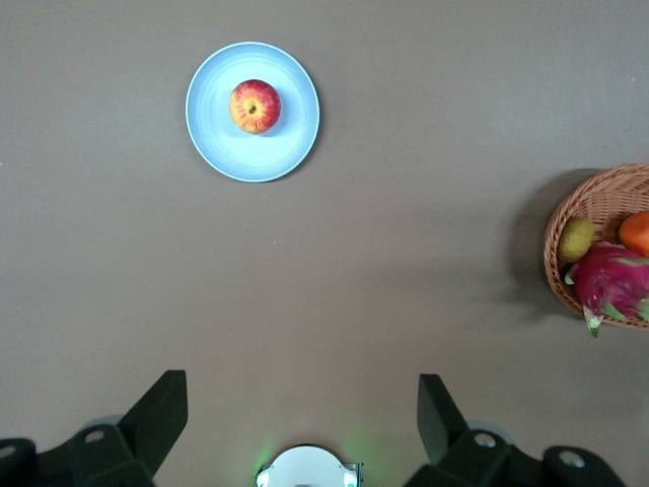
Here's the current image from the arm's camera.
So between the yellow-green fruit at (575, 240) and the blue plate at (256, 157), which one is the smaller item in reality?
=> The yellow-green fruit
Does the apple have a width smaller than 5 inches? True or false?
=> True
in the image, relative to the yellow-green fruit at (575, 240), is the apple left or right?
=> Left
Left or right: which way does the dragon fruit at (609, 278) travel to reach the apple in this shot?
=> Left
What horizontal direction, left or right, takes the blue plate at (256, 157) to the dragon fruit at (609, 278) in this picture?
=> Right
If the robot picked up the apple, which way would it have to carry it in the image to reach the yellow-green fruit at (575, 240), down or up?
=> Down
